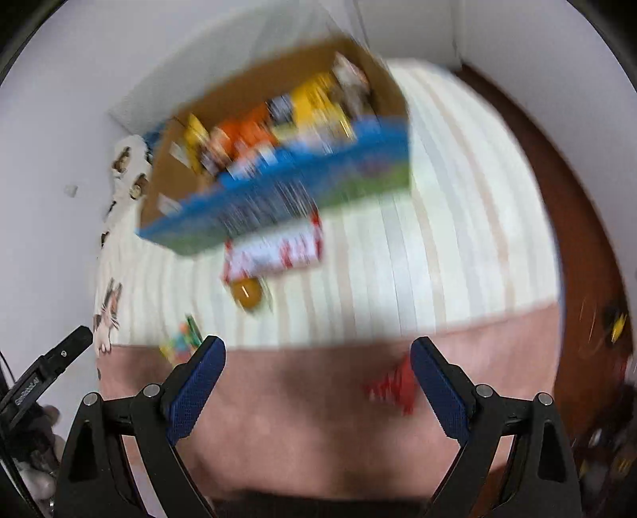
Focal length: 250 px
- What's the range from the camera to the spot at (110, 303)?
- 35.7 centimetres
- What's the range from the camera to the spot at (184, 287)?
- 31.3 centimetres
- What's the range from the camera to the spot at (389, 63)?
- 33.0 centimetres
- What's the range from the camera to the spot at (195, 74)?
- 101.4 centimetres
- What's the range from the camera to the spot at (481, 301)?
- 19.5 centimetres
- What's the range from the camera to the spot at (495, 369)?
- 17.8 centimetres
